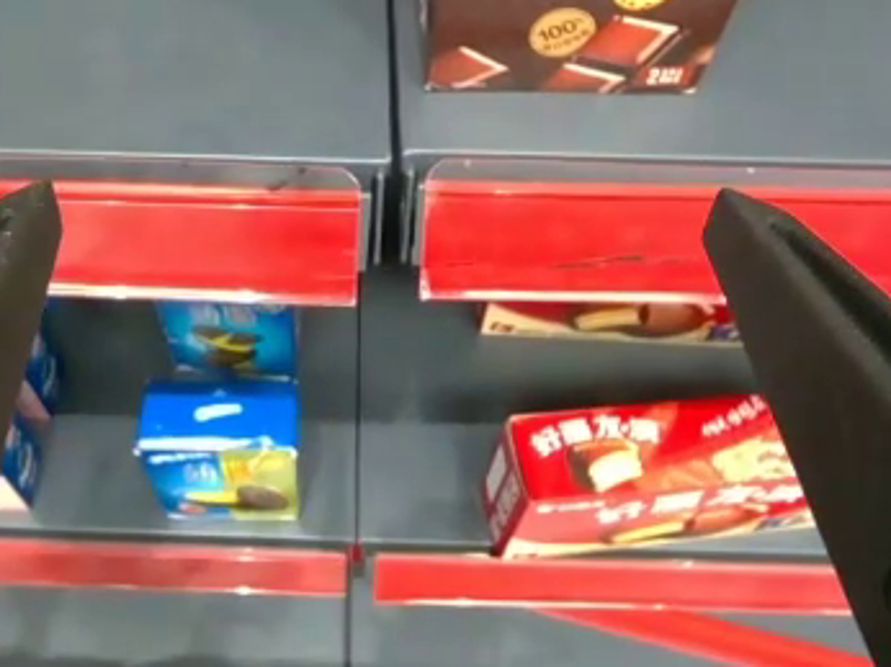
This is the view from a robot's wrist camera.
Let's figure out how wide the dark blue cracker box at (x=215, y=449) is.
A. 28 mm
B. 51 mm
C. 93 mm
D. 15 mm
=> C
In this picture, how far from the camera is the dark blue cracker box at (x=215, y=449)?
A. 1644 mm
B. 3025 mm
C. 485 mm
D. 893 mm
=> C
